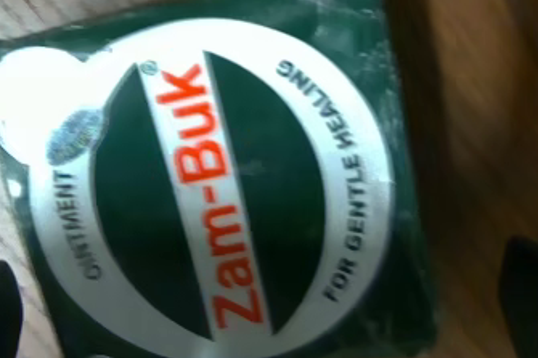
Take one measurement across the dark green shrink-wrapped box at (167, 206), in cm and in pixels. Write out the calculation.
Actual span: about 6.0 cm
Endpoints: (27, 240), (408, 149)
Apparent span = sqrt((408 - 27)^2 + (240 - 149)^2) = 392 px
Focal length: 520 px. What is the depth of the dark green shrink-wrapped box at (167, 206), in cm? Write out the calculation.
Distance from the camera = focal length * actual span / apparent span = 520 * 6.0 / 392 = 8.0 cm
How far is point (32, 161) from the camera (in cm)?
7.9
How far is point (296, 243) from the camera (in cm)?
8.1
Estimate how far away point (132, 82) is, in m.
0.08
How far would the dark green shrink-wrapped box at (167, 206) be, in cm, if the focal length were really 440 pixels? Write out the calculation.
Distance from the camera = focal length * actual span / apparent span = 440 * 6.0 / 392 = 6.7 cm
